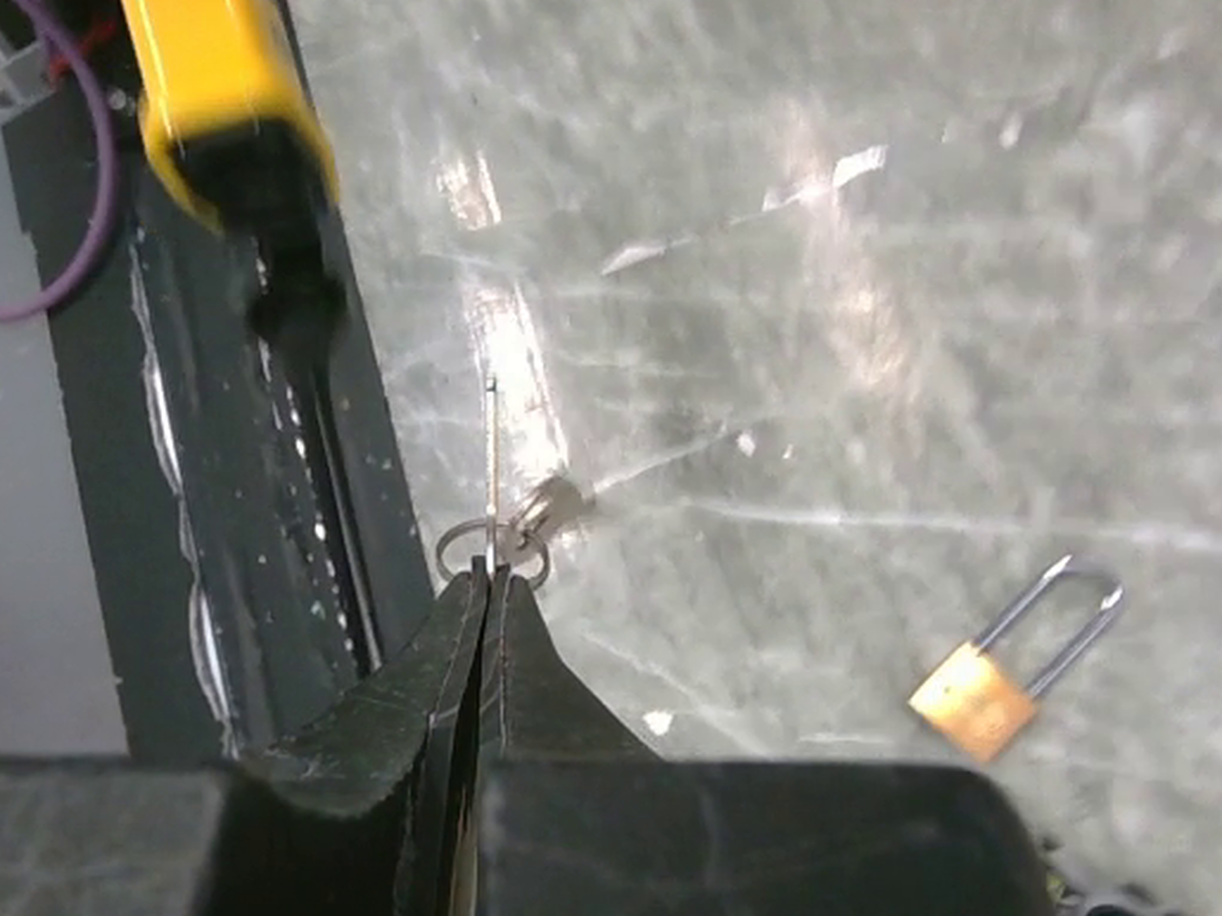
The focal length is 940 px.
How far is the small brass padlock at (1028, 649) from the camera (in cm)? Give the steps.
True size ≈ 7.5 cm
Opposite edges: (944, 734), (1107, 571)
Apparent size = √((1107 − 944)² + (734 − 571)²) = 231 px
Distance from the camera = focal length × true size ÷ apparent size = 940 × 7.5 ÷ 231 = 30.5 cm
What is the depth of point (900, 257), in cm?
33.4
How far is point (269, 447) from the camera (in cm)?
40.4
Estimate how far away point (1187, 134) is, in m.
0.310
